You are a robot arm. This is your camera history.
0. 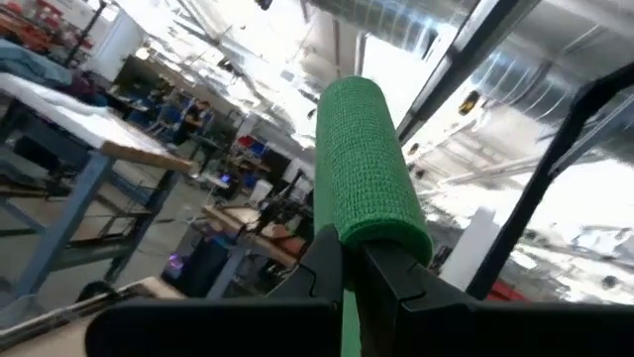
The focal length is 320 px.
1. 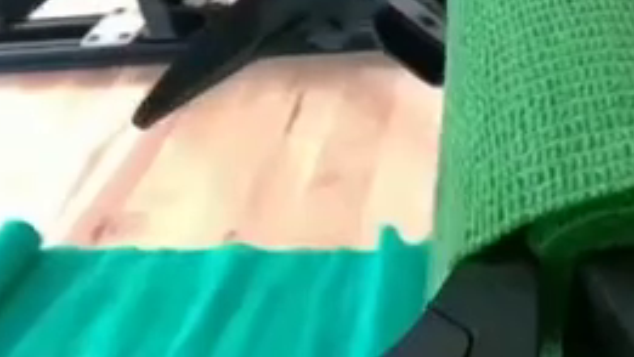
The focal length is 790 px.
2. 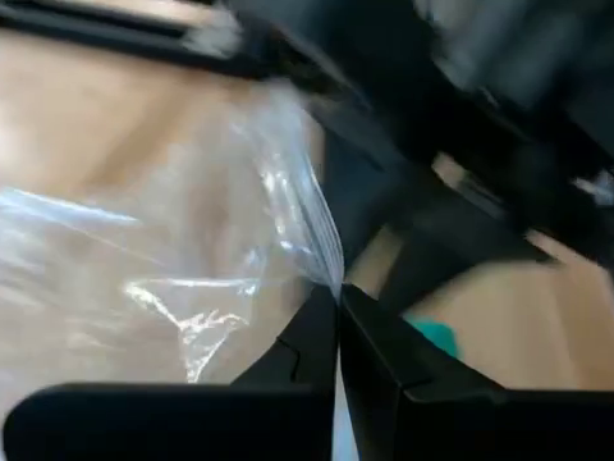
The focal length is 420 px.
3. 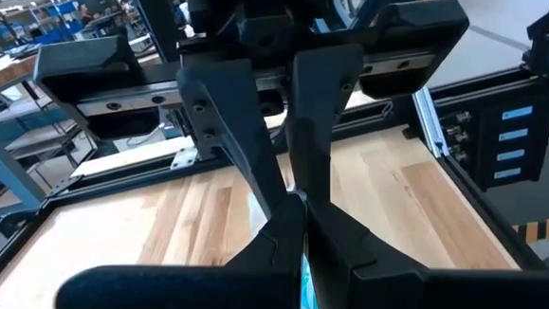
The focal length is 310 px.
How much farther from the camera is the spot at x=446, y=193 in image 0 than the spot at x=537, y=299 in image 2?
493 centimetres
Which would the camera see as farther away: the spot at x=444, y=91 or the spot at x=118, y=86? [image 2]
the spot at x=118, y=86
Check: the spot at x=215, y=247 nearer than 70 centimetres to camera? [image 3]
yes
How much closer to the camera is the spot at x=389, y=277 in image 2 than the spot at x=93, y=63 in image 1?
62 centimetres
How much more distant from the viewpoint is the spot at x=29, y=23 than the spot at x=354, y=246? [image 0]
361 centimetres
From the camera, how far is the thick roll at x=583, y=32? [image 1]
11 centimetres
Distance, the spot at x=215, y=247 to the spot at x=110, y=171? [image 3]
40 centimetres
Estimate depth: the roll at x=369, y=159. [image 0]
11 centimetres
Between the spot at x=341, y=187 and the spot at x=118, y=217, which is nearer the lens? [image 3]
the spot at x=341, y=187
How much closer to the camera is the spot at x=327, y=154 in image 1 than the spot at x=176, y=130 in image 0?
449 centimetres
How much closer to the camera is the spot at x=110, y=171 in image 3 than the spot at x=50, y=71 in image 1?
11 centimetres
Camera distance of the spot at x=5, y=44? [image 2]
49 centimetres
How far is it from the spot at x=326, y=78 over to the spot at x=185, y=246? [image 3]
39 centimetres
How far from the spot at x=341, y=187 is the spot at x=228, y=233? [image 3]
18 centimetres
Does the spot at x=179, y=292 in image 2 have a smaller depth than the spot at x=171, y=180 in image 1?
yes
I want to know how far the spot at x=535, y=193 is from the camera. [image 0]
72 centimetres
